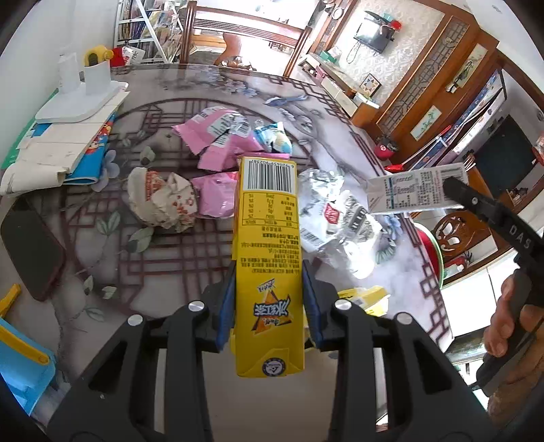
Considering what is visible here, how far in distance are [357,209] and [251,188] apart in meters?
0.219

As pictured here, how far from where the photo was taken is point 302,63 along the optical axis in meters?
3.238

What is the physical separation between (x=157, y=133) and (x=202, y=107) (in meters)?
0.122

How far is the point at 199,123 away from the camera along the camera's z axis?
9.87 inches

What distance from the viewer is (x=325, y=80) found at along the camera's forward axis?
2697 millimetres

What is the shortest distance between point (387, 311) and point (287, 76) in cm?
74.7

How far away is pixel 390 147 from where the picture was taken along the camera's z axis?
6.640ft

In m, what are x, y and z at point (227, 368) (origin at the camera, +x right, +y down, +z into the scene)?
(-0.044, 0.158, 0.167)

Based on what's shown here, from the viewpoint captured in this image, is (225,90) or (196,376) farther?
(225,90)

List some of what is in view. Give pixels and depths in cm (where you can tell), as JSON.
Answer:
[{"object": "yellow drink carton", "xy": [267, 238], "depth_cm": 11.1}, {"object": "crushed plastic bottle", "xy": [340, 217], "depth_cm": 25.2}, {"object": "crumpled paper wrapper", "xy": [159, 201], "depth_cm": 18.1}, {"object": "dark phone", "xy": [30, 248]}, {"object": "white stand", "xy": [81, 99]}]

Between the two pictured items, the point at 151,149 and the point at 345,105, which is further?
the point at 345,105

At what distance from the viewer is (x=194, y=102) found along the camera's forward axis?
0.374 meters

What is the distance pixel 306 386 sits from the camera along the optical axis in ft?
0.576

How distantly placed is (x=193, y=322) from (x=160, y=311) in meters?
0.149

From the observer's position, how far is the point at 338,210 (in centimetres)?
26.0

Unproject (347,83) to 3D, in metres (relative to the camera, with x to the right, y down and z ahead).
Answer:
(1.084, -1.824, 2.401)

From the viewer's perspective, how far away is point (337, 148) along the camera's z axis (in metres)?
0.449

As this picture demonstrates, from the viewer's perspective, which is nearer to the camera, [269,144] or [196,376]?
[196,376]
